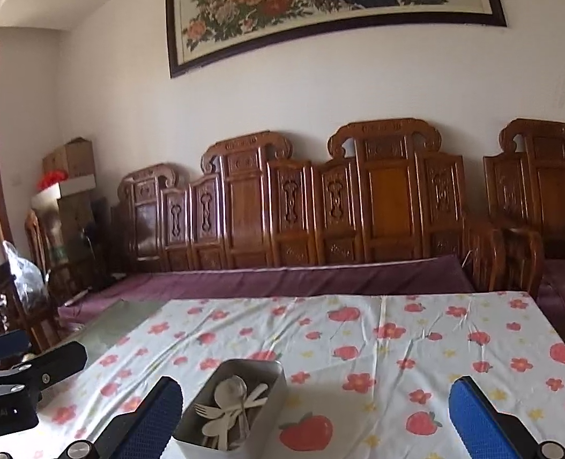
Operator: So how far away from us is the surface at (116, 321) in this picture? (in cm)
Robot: 96.2 centimeters
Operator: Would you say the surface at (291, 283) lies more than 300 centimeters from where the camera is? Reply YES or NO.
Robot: NO
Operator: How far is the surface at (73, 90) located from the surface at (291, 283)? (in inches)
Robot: 92.8 inches
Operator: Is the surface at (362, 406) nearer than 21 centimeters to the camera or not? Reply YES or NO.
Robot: NO
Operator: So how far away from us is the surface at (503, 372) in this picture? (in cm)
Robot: 43.6 centimeters
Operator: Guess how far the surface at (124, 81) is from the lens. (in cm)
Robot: 191.6 centimeters
